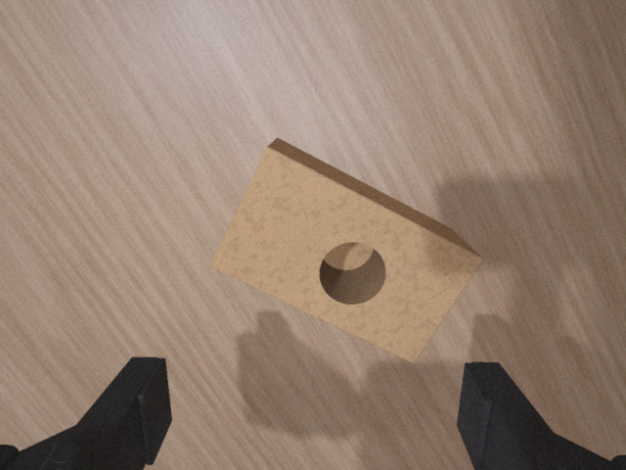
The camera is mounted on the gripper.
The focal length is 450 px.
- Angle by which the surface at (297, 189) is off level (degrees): 0
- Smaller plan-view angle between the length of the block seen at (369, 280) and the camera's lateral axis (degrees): 27
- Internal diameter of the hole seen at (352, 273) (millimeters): 23
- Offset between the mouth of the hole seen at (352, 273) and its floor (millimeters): 34
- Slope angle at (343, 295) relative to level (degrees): 90
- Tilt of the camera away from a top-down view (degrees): 16
